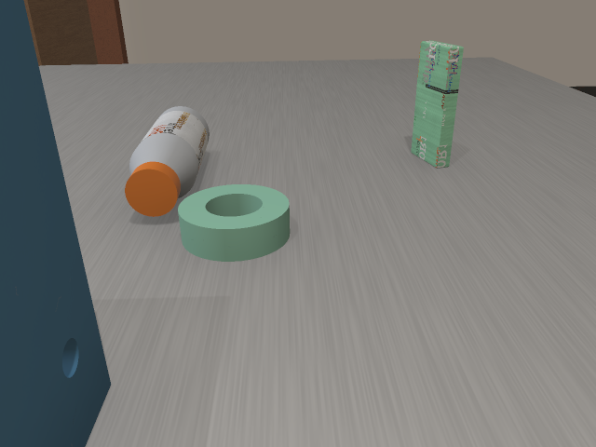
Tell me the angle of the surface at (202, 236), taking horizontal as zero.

90 deg

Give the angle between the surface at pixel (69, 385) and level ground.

90 deg

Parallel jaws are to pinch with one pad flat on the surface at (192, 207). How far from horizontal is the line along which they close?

90 deg

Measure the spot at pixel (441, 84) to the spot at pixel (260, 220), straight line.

7.3 in

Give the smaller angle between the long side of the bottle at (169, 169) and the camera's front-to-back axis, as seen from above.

3 deg

